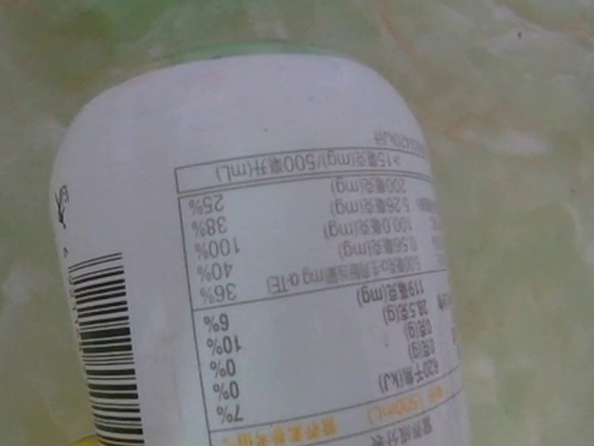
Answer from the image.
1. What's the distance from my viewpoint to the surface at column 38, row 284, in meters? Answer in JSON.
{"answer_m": 0.123}
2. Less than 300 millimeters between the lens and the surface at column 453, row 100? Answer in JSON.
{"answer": true}
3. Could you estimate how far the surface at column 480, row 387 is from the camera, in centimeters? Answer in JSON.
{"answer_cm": 15.1}
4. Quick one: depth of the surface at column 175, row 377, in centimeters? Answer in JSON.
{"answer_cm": 6.7}
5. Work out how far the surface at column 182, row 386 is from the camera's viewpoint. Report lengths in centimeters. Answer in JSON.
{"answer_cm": 6.7}
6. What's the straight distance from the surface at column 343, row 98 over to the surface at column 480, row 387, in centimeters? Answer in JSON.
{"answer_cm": 10.6}
